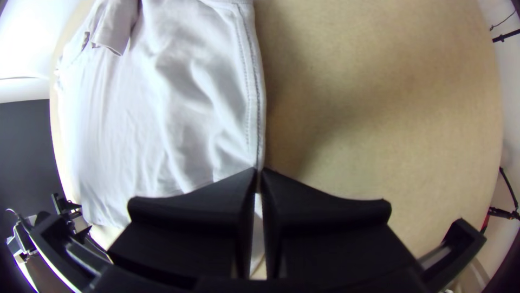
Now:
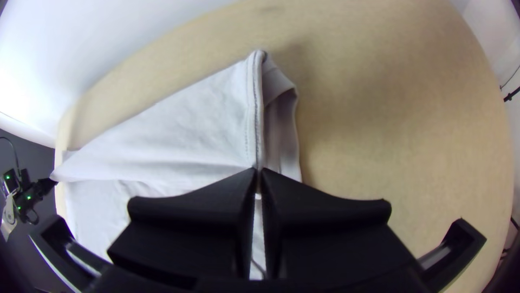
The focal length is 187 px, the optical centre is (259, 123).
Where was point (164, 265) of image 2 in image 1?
on the gripper
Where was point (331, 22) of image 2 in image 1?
out of view
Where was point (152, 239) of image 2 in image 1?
on the gripper
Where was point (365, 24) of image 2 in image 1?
out of view
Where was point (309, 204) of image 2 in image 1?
on the gripper
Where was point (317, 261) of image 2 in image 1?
on the gripper
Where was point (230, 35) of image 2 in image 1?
out of view
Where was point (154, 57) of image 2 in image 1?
out of view
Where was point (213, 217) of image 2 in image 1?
on the gripper
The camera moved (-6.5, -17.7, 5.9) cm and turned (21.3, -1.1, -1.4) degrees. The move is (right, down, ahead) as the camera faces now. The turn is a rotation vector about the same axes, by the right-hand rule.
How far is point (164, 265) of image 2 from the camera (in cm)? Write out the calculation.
Match in image 1: it moves with the camera, so can't triangulate
Depth by eye: about 2.6 cm
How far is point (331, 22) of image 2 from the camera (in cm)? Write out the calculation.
Match in image 1: out of view, so can't triangulate
Depth by eye: about 16.6 cm
